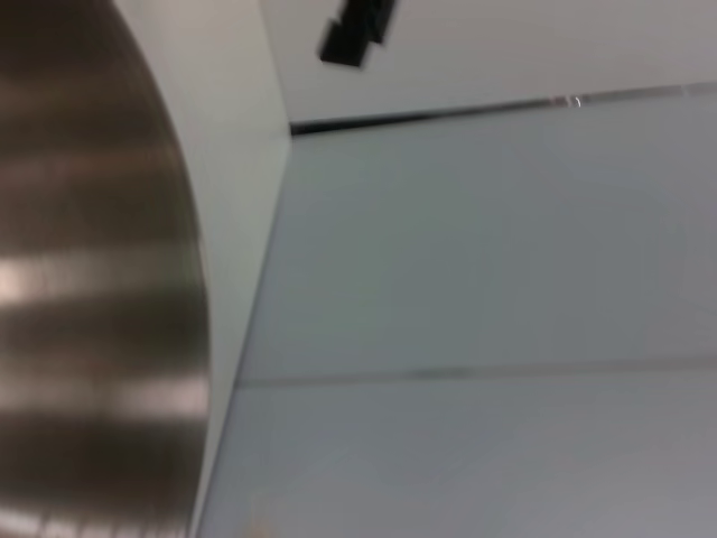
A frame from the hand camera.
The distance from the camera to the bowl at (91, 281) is 27.3 cm.
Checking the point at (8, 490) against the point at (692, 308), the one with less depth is the point at (8, 490).
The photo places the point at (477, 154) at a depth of 78.9 cm.
